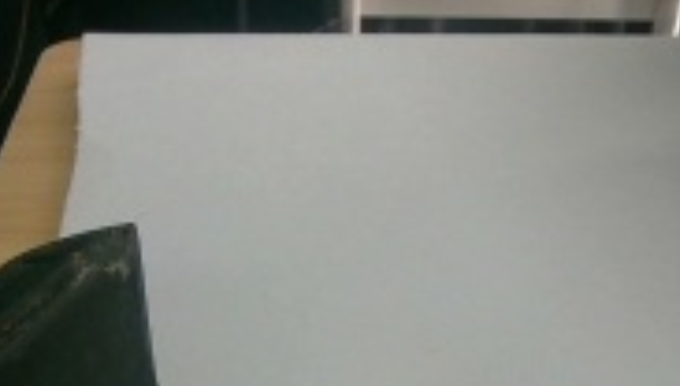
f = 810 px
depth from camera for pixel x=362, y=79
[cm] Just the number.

36.7

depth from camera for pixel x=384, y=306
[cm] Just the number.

21.9

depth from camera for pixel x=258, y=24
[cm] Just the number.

155.2

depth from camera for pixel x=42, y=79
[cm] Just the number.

40.9

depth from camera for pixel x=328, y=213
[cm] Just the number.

26.2

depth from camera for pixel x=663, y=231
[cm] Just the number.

25.6

